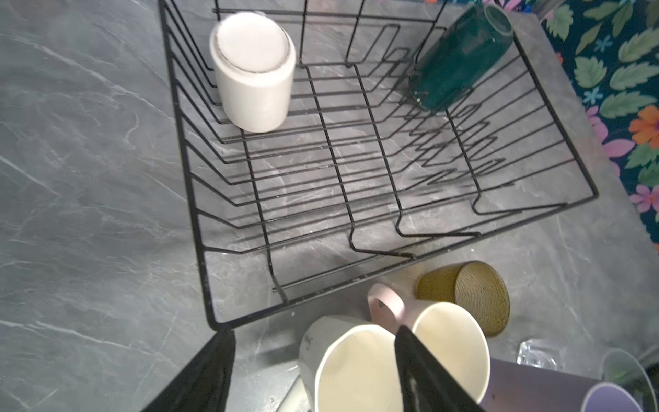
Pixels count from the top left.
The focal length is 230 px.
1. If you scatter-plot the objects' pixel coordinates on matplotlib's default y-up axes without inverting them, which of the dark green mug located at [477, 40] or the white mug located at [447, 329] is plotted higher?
the white mug
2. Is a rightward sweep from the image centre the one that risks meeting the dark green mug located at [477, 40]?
yes
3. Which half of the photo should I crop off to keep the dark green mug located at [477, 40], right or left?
left
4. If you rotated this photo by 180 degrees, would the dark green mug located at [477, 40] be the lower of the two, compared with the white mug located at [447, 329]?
yes
